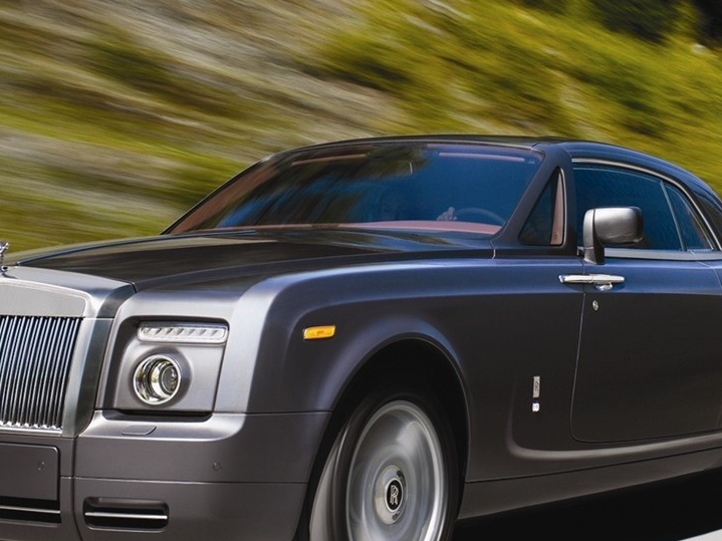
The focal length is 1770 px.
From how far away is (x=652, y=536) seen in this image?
747 centimetres

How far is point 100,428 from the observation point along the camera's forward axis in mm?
5108

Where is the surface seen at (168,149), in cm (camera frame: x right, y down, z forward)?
(-201, -127, 1859)

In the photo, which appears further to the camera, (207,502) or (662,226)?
(662,226)

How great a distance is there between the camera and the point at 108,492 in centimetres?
506

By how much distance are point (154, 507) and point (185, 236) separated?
5.77 feet

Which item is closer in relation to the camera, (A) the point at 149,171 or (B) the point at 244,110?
(A) the point at 149,171

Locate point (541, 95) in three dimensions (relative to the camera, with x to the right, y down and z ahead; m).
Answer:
(2.83, -2.73, 27.55)

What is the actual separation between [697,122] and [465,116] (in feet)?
23.2

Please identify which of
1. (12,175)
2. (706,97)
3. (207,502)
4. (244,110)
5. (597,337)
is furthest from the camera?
(706,97)

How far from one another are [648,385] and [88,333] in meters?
2.64

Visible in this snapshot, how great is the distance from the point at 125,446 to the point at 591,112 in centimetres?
2391

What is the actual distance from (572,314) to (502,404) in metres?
0.60

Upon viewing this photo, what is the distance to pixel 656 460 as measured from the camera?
710 centimetres

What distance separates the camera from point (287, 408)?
5161 millimetres

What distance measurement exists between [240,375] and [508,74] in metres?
22.6

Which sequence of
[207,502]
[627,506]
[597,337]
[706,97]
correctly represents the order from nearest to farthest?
[207,502], [597,337], [627,506], [706,97]

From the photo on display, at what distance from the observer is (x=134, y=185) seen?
17.3 metres

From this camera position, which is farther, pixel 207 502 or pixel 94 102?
pixel 94 102

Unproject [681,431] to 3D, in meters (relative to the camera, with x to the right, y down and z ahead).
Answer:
(1.31, 0.66, 7.27)

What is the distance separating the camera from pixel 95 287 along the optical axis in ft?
17.3

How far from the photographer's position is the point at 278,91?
22.0 m

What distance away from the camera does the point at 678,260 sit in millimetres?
7553
